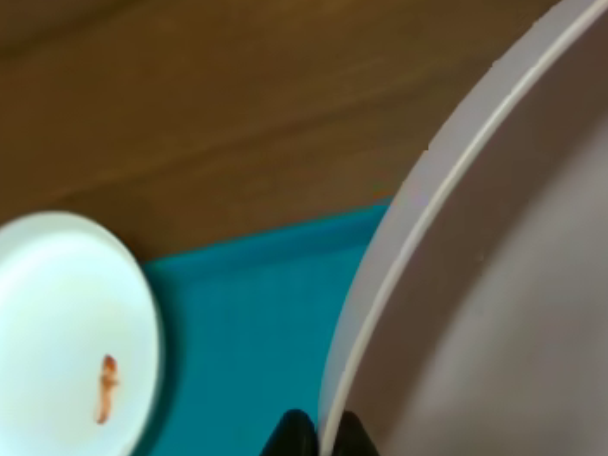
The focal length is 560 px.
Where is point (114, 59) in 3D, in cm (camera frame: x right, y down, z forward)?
(-15.2, -13.6, 45.9)

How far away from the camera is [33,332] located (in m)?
0.39

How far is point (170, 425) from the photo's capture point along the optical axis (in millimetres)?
337

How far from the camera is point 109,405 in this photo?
0.35m

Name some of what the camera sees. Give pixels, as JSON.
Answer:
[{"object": "plate", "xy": [595, 258]}]

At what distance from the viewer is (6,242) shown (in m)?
0.39

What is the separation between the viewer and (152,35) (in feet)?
1.48

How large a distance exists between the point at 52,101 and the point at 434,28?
1.031ft

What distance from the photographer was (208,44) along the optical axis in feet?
1.40

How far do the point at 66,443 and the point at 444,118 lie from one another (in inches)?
12.24

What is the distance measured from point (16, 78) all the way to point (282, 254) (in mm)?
326

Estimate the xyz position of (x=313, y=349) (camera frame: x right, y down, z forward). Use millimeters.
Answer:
(6, 69, 317)

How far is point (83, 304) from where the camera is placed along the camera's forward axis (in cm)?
37.4

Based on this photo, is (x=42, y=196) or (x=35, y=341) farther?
(x=42, y=196)

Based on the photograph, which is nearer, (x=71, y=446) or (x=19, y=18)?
(x=71, y=446)

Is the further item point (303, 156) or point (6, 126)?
point (6, 126)

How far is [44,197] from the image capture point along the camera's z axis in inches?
17.37

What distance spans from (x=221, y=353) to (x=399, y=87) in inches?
7.77
